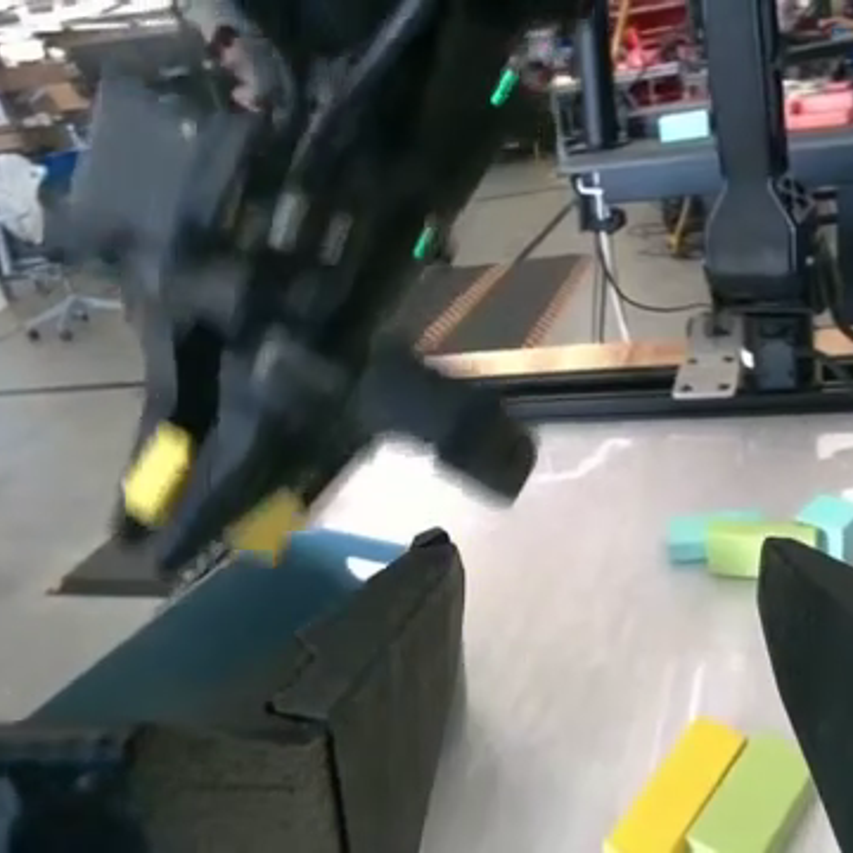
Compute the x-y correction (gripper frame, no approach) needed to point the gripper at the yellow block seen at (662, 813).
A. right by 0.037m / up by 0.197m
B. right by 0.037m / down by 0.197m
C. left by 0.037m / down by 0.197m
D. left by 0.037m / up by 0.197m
B. right by 0.037m / down by 0.197m
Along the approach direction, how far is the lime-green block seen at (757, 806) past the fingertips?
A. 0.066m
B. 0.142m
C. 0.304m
B. 0.142m
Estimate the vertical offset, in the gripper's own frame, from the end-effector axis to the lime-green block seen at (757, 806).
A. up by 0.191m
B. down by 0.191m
B. down by 0.191m
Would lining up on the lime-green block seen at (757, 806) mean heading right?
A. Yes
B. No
A. Yes
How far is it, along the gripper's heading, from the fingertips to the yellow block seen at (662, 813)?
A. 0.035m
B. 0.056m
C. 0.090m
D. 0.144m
D. 0.144m
